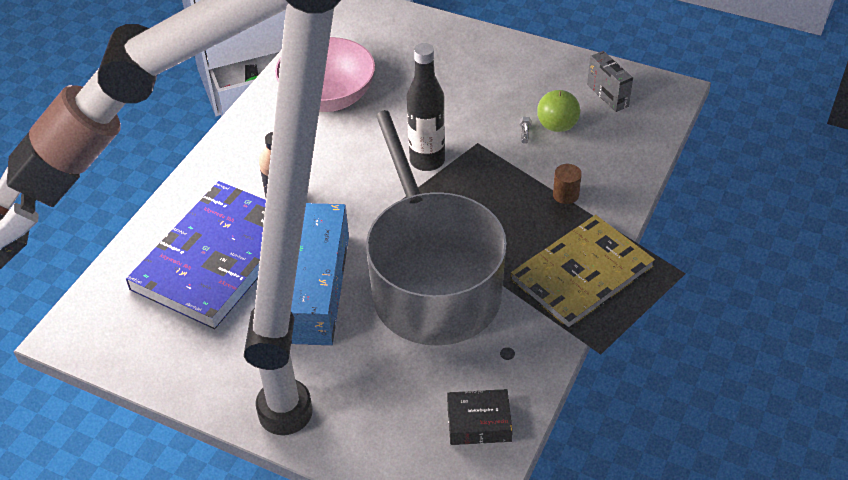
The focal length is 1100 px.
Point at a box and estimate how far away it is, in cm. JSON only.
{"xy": [609, 81], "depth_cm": 189.4}
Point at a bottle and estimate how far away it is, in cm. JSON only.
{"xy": [425, 113], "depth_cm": 173.5}
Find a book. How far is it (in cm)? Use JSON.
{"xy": [206, 257], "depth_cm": 167.6}
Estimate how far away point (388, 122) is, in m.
1.702
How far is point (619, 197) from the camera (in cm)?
177.8
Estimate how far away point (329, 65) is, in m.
1.994
